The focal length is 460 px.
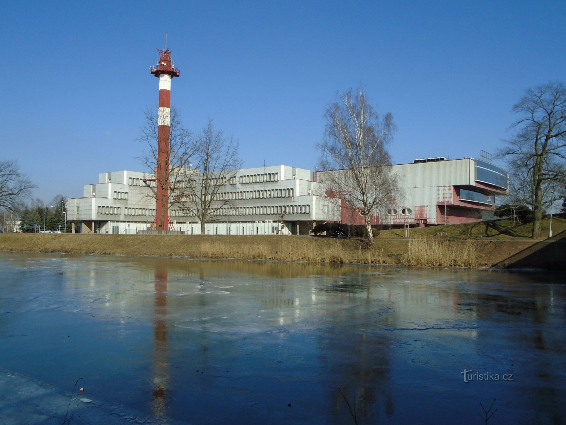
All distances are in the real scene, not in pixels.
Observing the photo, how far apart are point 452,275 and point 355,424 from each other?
17657 millimetres

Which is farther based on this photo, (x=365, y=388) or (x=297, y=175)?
(x=297, y=175)

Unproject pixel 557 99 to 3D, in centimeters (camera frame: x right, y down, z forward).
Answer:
(2030, -833, 3419)

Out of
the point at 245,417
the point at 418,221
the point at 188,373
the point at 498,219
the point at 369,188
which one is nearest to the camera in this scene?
the point at 245,417

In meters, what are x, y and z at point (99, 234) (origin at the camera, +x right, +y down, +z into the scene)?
(-20.41, 2.43, 51.41)

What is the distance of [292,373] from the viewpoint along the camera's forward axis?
20.7 feet

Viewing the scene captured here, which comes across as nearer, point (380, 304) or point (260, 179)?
point (380, 304)

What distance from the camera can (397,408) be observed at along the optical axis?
511 cm

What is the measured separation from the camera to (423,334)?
28.5 feet

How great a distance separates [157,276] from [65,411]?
14719 mm

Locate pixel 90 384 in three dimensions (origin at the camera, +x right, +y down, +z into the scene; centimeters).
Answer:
(-244, 218, 586)

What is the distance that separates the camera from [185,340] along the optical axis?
8.08 meters

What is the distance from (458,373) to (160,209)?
53482mm

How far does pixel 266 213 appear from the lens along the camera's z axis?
75.8 meters

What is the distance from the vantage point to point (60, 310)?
441 inches

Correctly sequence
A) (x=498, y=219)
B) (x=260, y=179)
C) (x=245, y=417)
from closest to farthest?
(x=245, y=417)
(x=498, y=219)
(x=260, y=179)

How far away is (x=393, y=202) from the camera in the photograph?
3694 centimetres

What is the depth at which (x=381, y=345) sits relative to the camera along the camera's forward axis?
7.78 m

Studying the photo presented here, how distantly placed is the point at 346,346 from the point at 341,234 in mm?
37847

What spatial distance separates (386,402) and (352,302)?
734cm

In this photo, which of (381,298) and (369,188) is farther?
(369,188)

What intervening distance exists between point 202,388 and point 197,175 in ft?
219

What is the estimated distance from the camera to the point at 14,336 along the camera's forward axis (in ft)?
27.8
